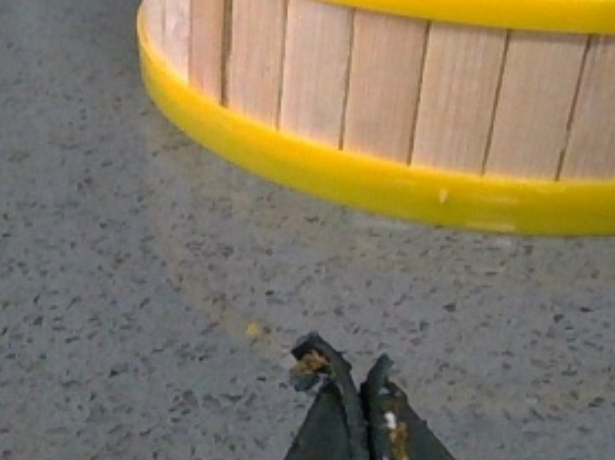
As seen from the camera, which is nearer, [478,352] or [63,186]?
[478,352]

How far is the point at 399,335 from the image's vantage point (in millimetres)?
187

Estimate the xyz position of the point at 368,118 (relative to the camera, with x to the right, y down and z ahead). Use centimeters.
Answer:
(1.5, -2.7, 21.6)

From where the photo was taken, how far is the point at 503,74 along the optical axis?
202mm

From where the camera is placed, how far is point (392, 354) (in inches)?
7.15

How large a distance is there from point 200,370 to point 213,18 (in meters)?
0.100

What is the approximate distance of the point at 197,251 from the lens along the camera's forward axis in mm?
208

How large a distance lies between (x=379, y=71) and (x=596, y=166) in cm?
5.7

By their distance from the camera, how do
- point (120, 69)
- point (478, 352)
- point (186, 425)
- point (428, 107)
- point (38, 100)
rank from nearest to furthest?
point (186, 425) < point (478, 352) < point (428, 107) < point (38, 100) < point (120, 69)

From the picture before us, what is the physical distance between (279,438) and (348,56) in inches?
3.70

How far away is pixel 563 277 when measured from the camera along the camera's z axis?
20.9 centimetres

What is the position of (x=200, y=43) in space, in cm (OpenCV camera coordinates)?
(-2.9, -5.1, 23.8)

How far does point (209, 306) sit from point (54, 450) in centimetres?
4.9

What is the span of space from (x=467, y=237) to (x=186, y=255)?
0.228ft

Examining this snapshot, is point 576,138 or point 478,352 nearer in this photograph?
point 478,352

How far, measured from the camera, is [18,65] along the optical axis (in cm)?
29.4

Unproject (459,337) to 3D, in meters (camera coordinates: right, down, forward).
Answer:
(0.032, 0.023, 0.188)

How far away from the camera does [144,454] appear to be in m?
0.154

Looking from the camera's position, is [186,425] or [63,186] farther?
[63,186]

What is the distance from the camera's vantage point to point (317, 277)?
202 millimetres

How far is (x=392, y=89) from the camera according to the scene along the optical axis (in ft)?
0.687

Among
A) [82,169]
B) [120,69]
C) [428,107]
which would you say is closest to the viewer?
[428,107]
